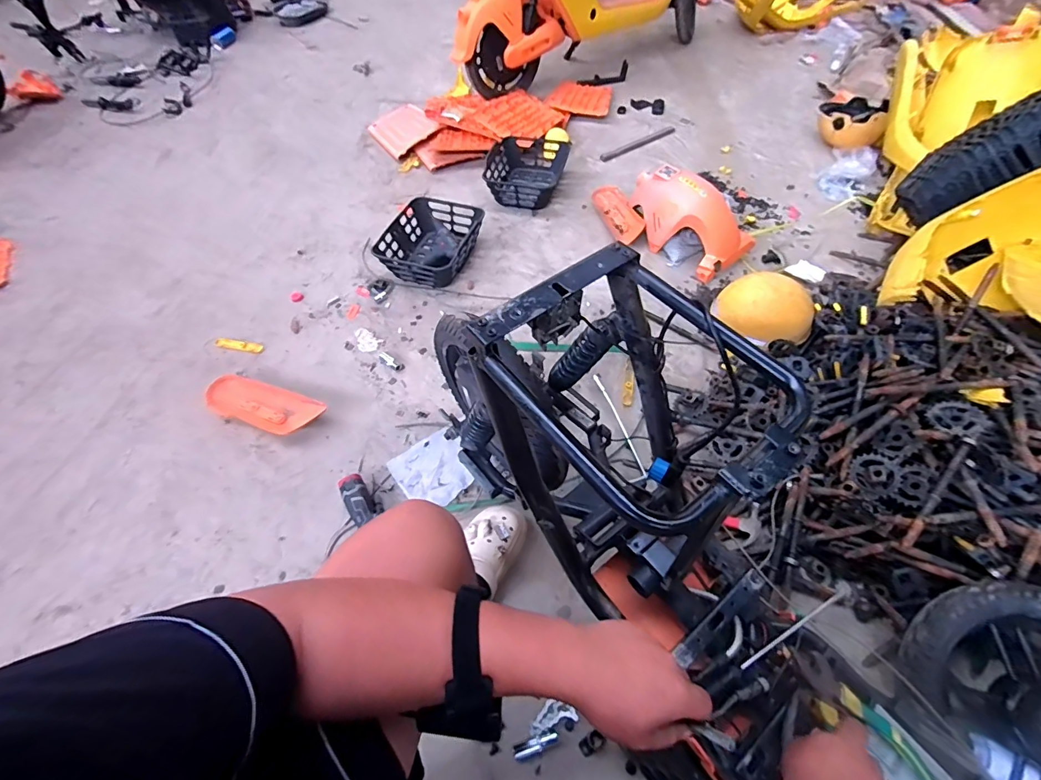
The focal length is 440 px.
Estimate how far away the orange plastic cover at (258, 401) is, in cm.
111.6
